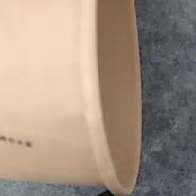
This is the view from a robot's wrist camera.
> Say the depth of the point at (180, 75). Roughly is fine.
165 mm.
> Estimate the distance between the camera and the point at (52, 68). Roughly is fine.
87 mm.
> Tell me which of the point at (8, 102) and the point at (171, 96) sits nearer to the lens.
The point at (8, 102).
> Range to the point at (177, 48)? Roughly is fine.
169 mm.
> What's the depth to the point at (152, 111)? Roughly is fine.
162 mm.
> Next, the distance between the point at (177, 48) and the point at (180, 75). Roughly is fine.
11 mm.
